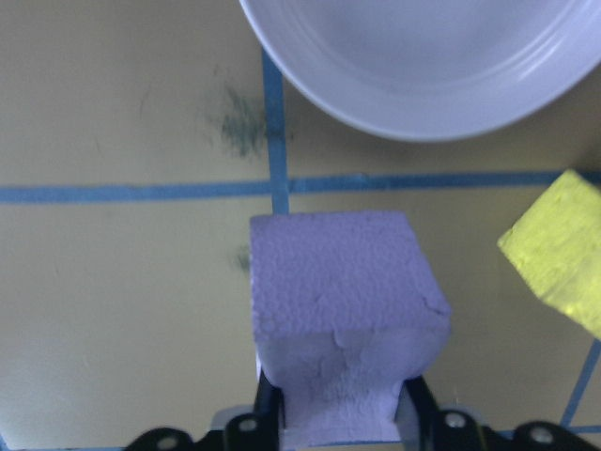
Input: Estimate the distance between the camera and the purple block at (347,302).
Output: ~12.7 cm
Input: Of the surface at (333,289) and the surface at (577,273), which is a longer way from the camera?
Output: The surface at (577,273)
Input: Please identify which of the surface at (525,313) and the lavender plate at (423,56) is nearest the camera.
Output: The lavender plate at (423,56)
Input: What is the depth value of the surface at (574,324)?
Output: ~32.3 cm
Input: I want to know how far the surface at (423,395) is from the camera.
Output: ~12.7 cm
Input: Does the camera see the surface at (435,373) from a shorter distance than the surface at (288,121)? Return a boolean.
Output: False
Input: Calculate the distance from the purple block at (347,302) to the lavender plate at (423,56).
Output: ~15.3 cm
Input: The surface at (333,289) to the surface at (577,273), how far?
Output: ~16.5 cm
